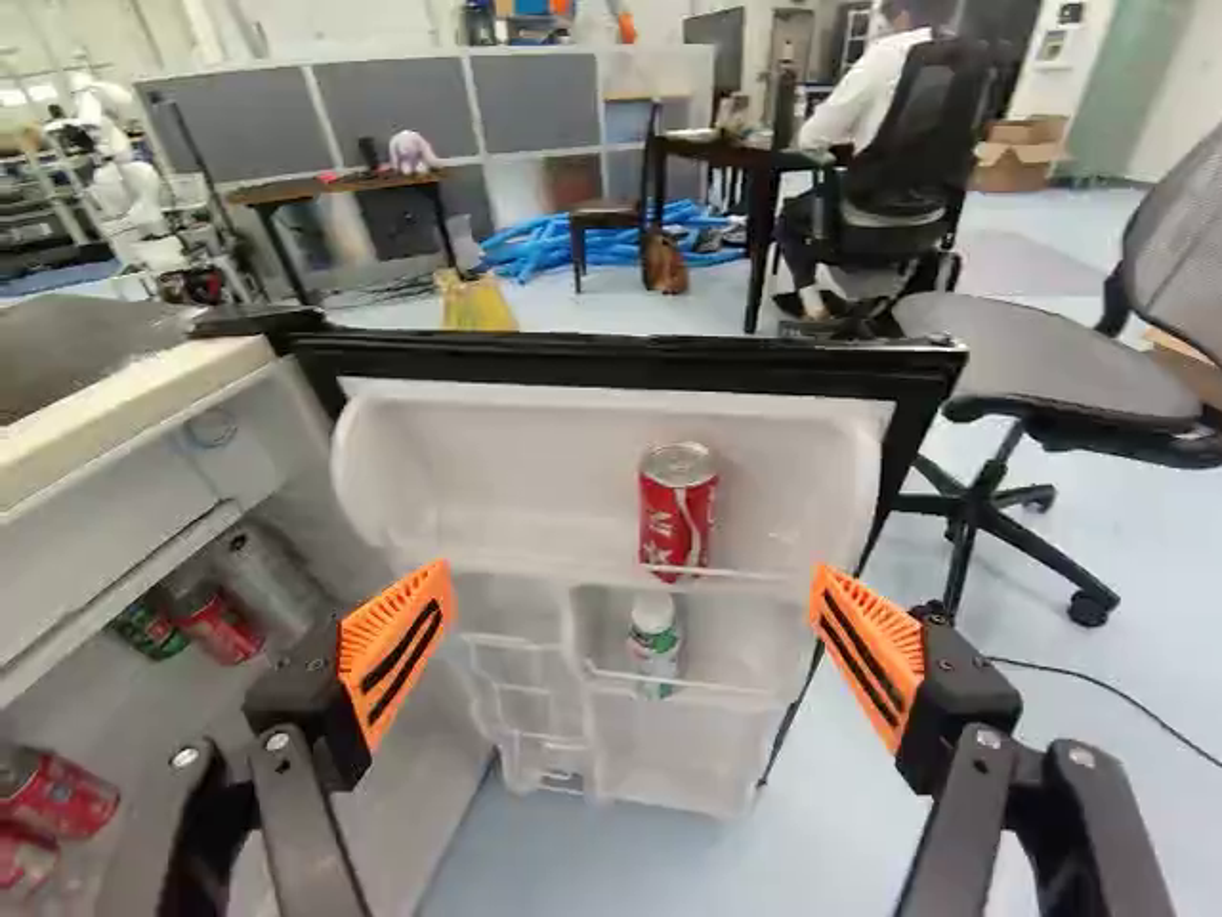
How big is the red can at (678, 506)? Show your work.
Actual size ~ 9.2 cm
Edge pixels: (678, 444), (678, 566)
Size in the image = 566 - 444 = 122 px
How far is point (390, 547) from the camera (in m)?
0.372
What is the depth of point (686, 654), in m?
0.454
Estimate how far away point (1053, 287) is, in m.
2.552
